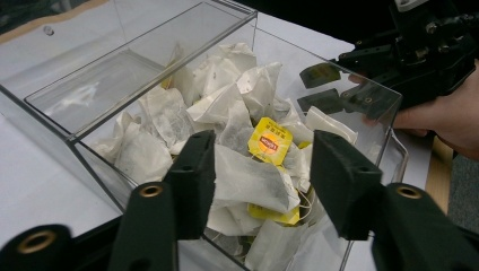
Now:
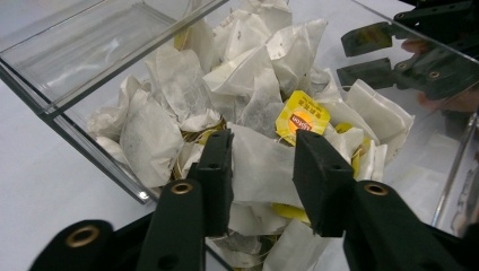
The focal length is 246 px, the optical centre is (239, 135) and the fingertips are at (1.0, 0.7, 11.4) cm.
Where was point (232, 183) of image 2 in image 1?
[213, 189]
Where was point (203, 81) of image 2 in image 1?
[187, 113]
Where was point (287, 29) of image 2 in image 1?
[252, 70]
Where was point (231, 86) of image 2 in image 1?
[209, 116]
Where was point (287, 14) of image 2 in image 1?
[252, 57]
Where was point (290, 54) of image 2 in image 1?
[256, 89]
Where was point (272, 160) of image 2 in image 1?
[245, 171]
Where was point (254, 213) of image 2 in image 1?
[234, 217]
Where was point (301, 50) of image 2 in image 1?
[264, 85]
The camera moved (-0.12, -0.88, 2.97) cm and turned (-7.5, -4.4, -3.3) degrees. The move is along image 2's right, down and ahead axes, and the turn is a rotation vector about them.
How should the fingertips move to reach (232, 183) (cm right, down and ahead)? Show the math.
Match in image 1: (213, 189)
Lens distortion: small
With the camera's turn undone = (213, 189) rotated by (7.5, 4.4, 3.3) degrees = (230, 155)
Parallax in y = 155 - 183 = -28 px
Pixels from centre = 155 - 135 = 20 px
Depth = (focal length × move down - pixels from centre × move ahead) / parallax = (246 × (-0.88) - 20 × 2.97) / (-28) = (-216.48 - 59.4) / (-28) = -275.88 / (-28) = 9.9 cm
Right of the camera = (x - centre x) × depth / focal length = (232 - 239) × 9.9 / 246 = -0.3 cm
Down from the camera = (y - centre y) × depth / focal length = (183 - 135) × 9.9 / 246 = 1.9 cm
From the fingertips = (right, down, depth) - fingertips = (-0.3, 1.9, 9.9) - (1.0, 0.7, 11.4) = (-1.3, 1.2, -1.5) cm
Is that point where the fingertips would close? yes
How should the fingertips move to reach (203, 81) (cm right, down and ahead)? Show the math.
Match in image 1: (187, 113)
Lens distortion: small
With the camera's turn undone = (187, 113) rotated by (7.5, 4.4, 3.3) degrees = (208, 78)
Parallax in x = 208 - 203 = 5 px, too small to triangulate
Depth ≈ 13.7 cm
Right of the camera = (x - centre x) × depth / focal length = (203 - 239) × 13.7 / 246 = -2.0 cm
Down from the camera = (y - centre y) × depth / focal length = (81 - 135) × 13.7 / 246 = -3.0 cm
From the fingertips = (right, down, depth) - fingertips = (-2.0, -3.0, 13.7) - (1.0, 0.7, 11.4) = (-3.0, -3.7, 2.3) cm
Is that point where the fingertips would close? no
